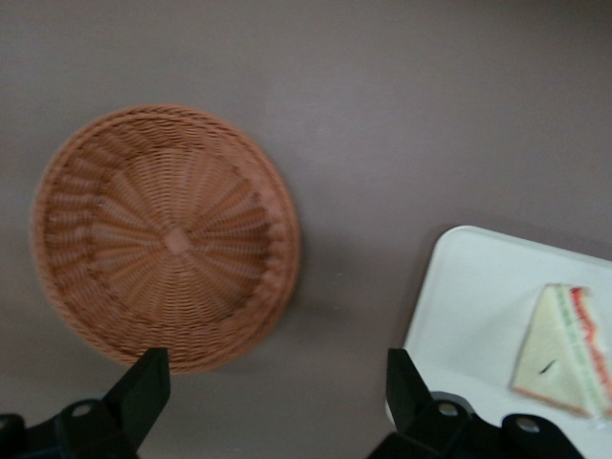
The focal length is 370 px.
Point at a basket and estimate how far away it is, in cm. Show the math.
Location: (166, 231)
Edge pixels: (33, 213), (298, 261)
Size in the image = √((298 − 33)² + (261 − 213)²) = 269 px
Physical size ≈ 29.0 cm
Depth = focal length × physical size / size in the image = 370 × 29.0 / 269 = 39.9 cm
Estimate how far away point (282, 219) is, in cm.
39.4
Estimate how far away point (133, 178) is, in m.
0.431
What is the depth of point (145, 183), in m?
0.431
